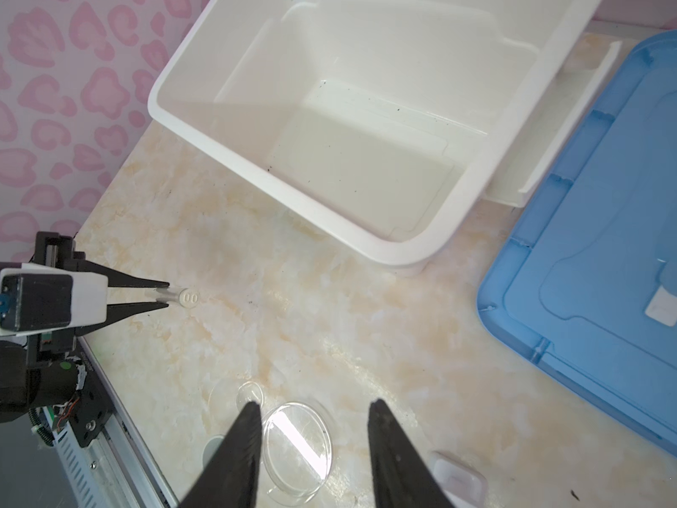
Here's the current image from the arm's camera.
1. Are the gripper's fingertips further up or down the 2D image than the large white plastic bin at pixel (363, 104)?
down
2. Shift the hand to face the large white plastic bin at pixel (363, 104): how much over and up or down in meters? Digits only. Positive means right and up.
0.078, 0.084
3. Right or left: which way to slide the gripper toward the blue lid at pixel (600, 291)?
right
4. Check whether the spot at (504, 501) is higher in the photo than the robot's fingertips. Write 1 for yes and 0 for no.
0
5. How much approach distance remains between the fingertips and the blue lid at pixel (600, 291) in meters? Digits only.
0.149
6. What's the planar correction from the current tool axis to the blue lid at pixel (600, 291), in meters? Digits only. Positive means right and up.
0.261, -0.054
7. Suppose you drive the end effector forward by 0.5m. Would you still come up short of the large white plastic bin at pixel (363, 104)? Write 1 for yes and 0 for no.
0
